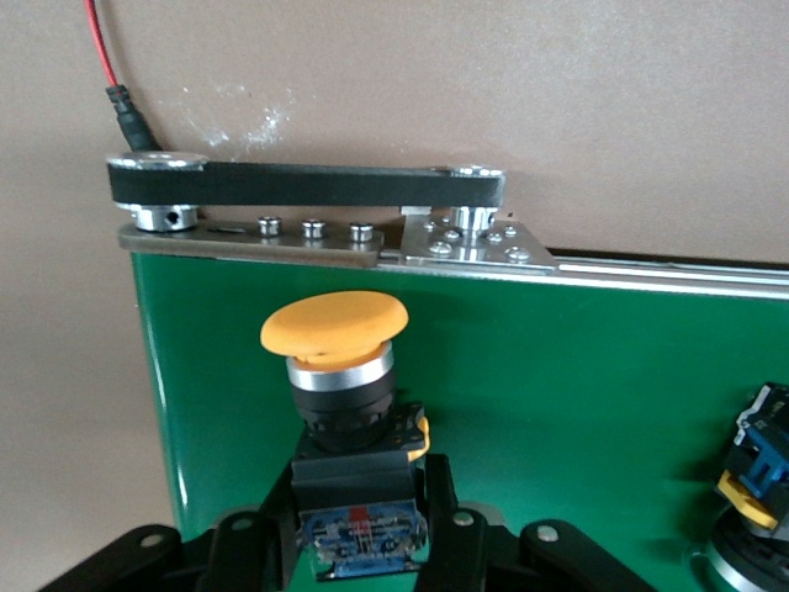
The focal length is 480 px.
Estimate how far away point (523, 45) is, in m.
0.18
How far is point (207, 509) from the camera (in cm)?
18.6
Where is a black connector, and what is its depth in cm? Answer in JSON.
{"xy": [138, 135], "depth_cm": 19.2}
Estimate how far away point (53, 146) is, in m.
0.20
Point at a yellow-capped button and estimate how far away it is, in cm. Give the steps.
Pixel: (333, 332)
Edges: (266, 348), (405, 313)
Size in the image = √((405 − 266)² + (348 − 313)²) = 143 px
Physical size ≈ 3.9 cm
Depth = focal length × physical size / size in the image = 480 × 3.9 / 143 = 13.1 cm
